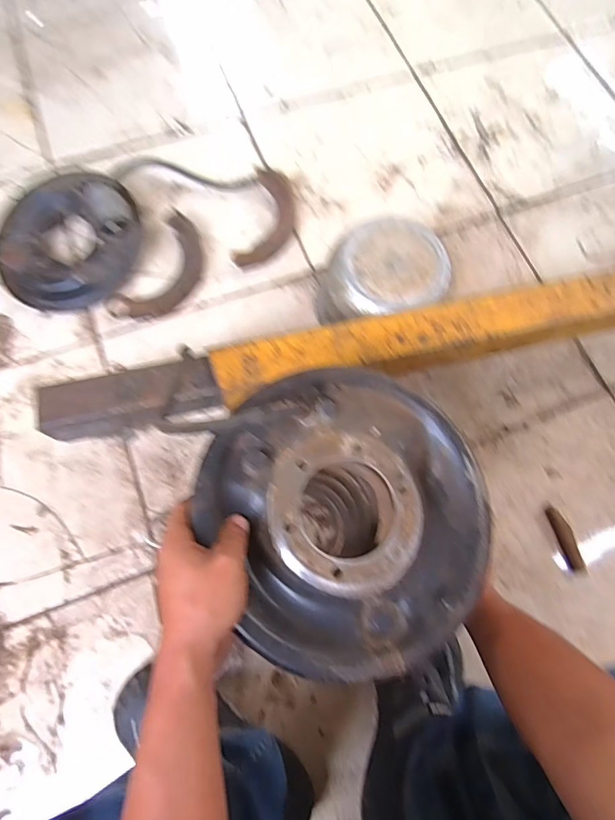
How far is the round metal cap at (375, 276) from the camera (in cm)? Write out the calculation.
Edges: (319, 278), (452, 277)
Actual span across the view ≈ 22.9 cm
Apparent span = sqrt((452 - 319)^2 + (278 - 277)^2) = 133 px
Focal length ≈ 450 px
Distance = focal length * actual span / apparent span = 450 * 22.9 / 133 = 77.5 cm
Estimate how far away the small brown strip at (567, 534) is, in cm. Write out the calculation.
Edges: (551, 505), (579, 572)
Actual span across the view ≈ 11.7 cm
Apparent span = sqrt((579 - 551)^2 + (572 - 505)^2) = 73 px
Distance = focal length * actual span / apparent span = 450 * 11.7 / 73 = 72.1 cm
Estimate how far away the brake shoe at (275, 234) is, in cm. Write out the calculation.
Edges: (275, 170), (246, 269)
Actual span across the view ≈ 19.8 cm
Apparent span = sqrt((275 - 246)^2 + (269 - 170)^2) = 103 px
Distance = focal length * actual span / apparent span = 450 * 19.8 / 103 = 86.5 cm
